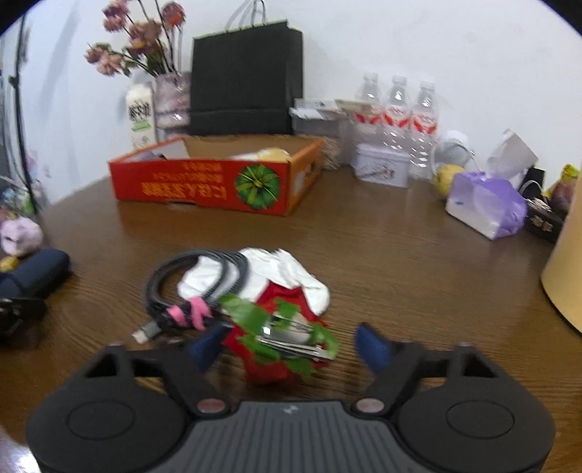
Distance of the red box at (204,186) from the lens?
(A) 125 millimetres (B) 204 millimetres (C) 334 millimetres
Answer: C
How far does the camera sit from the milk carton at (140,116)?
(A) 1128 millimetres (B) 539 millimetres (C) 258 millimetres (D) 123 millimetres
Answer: B
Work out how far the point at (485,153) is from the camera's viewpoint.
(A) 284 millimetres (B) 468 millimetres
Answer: B
